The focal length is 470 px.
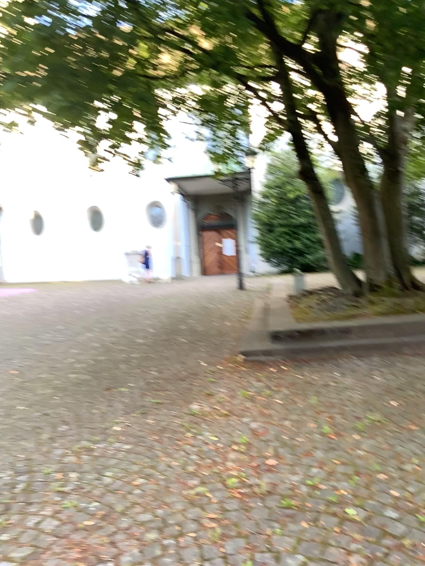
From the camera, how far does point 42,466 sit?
9.71 ft

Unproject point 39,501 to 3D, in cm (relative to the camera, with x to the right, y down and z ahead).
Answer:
(-93, 121, 254)

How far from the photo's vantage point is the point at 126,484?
2.65 meters

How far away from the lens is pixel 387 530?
2016 mm

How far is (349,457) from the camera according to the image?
2725 mm

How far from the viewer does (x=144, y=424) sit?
3.53 meters

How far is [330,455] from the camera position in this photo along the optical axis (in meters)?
2.78

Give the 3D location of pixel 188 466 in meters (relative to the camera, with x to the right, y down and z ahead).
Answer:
(-0.14, 1.13, 2.81)

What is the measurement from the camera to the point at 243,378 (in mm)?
4578

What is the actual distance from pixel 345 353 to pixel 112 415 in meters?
2.52

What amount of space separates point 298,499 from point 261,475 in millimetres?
325

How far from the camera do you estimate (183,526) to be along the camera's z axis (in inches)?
85.8

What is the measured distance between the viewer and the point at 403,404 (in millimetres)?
3492

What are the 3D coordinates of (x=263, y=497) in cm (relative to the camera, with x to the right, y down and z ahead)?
(26, 112, 239)
